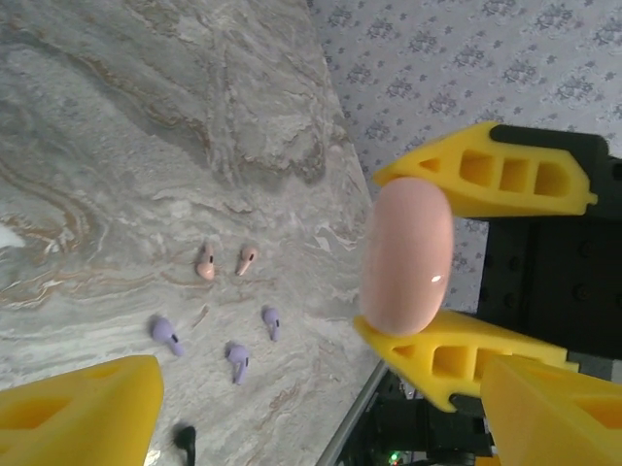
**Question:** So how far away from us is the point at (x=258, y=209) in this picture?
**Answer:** Approximately 422 millimeters.

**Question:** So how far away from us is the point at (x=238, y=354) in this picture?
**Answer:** Approximately 331 millimeters.

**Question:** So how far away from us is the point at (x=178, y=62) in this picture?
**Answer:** Approximately 369 millimeters.

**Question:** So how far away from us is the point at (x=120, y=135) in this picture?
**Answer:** Approximately 294 millimeters.

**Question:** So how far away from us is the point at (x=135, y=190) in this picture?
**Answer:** Approximately 294 millimeters.

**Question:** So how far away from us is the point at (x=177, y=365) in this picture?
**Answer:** Approximately 288 millimeters.

